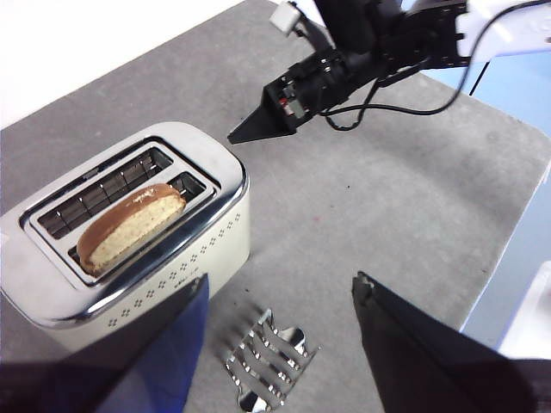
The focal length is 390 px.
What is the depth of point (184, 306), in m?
0.10
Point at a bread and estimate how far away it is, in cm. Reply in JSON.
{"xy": [136, 217], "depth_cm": 33.6}
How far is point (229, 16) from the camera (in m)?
0.96
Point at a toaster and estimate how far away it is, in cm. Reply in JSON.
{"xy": [79, 307], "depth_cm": 33.5}
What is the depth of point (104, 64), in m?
0.80
